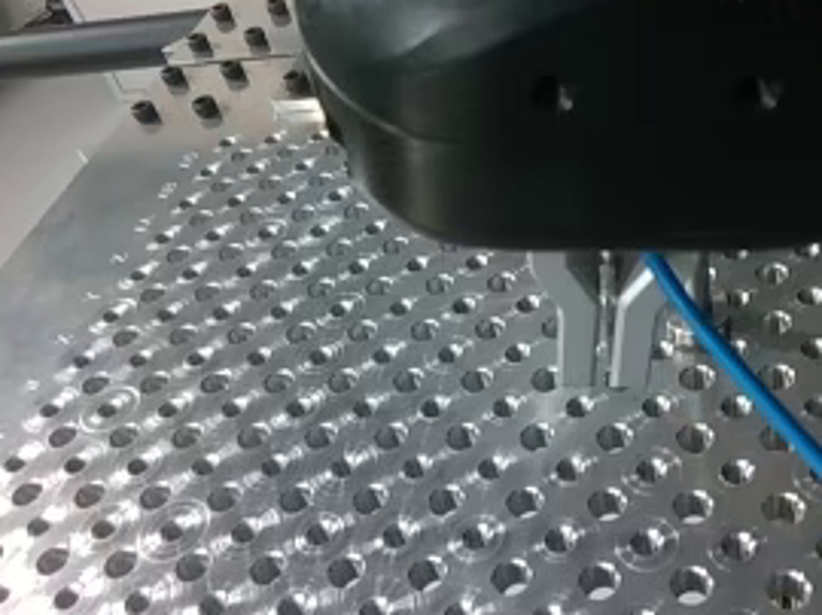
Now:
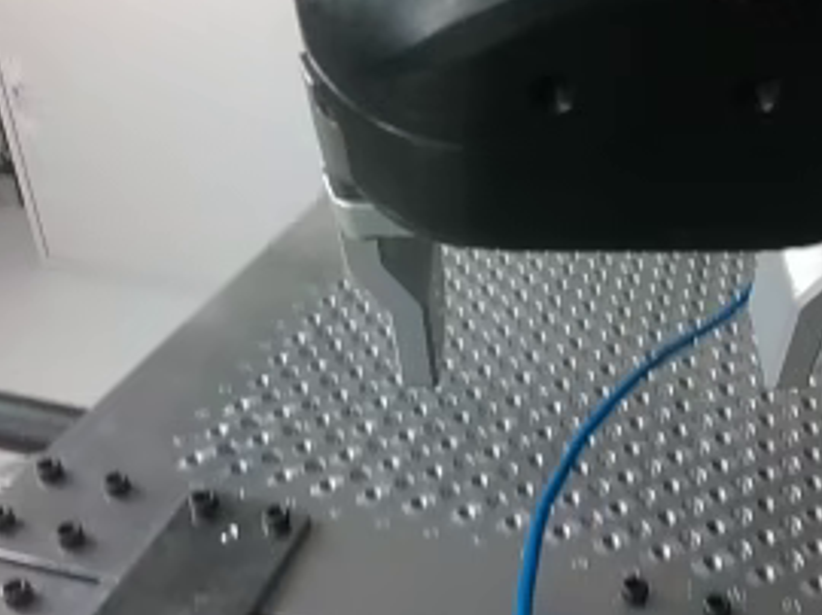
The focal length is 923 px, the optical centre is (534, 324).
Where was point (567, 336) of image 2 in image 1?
out of view
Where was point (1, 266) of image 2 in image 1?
[83, 109]
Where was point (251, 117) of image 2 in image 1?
out of view
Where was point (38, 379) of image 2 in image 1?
hidden
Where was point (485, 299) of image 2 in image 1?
out of view
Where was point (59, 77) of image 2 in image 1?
out of view
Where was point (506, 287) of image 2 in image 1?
out of view
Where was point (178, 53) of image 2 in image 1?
out of view
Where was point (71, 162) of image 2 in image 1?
out of view
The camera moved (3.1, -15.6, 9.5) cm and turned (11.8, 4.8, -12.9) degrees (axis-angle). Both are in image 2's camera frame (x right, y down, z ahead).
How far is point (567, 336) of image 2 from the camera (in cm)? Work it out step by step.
Match in image 1: out of view, so can't triangulate
Depth ~ 49.4 cm
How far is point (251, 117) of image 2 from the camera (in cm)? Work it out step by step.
Match in image 1: out of view, so can't triangulate
Depth ~ 158.3 cm
